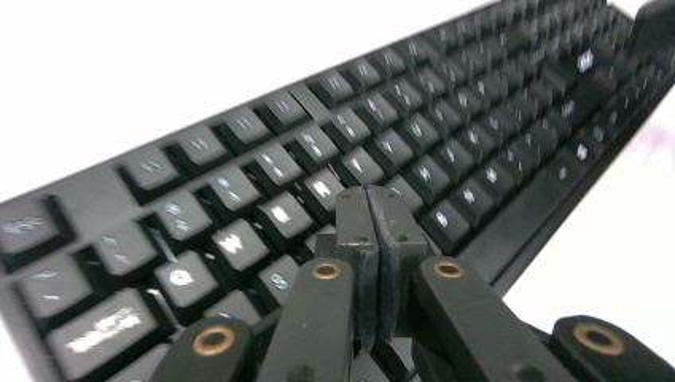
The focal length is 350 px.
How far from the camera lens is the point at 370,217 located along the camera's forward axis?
86mm

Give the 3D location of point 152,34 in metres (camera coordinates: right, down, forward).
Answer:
(-0.098, -0.083, 0.182)

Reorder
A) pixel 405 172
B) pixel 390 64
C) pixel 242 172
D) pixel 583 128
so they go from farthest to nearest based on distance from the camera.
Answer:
pixel 583 128 → pixel 390 64 → pixel 405 172 → pixel 242 172

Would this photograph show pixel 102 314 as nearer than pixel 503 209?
Yes

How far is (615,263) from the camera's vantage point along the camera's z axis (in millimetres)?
173

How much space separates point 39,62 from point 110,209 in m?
0.100

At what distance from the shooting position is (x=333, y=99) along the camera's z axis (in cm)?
15.5

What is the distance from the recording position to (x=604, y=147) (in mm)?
188

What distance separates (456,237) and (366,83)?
8.2 cm

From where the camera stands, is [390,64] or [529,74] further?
[529,74]

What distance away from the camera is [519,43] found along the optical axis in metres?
0.217

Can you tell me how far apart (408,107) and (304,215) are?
77 mm

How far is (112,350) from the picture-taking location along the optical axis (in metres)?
0.092

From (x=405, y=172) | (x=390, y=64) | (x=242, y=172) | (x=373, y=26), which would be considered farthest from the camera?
(x=373, y=26)

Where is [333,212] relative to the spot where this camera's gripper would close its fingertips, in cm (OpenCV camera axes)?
(-1.1, 0.0, 1.5)

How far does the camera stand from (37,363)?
0.295 feet

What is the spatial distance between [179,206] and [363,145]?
7.8 cm

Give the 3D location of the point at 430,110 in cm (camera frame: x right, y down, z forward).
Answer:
(4.5, -3.9, 16.7)

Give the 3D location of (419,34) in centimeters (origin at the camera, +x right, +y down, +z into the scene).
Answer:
(4.8, -9.1, 20.0)

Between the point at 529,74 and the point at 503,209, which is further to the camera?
the point at 529,74

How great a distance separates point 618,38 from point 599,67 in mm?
50

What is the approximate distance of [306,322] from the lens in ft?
0.180

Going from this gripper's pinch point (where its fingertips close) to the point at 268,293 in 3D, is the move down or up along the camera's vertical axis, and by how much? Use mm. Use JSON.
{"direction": "down", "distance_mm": 25}

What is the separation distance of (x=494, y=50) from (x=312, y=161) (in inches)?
5.70

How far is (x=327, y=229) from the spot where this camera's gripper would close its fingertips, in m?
0.019

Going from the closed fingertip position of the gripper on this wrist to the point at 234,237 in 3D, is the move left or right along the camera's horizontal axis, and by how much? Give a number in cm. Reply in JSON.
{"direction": "left", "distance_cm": 4.4}

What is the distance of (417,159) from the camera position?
154mm
